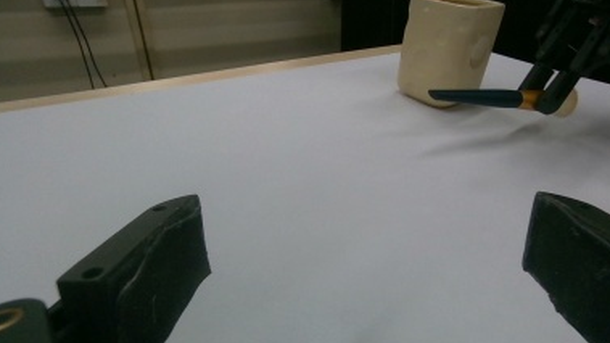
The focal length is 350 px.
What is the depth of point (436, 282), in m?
0.198
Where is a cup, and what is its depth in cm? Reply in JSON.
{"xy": [454, 23], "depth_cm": 34.8}
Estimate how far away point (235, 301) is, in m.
0.179
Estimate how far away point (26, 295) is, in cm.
17.2
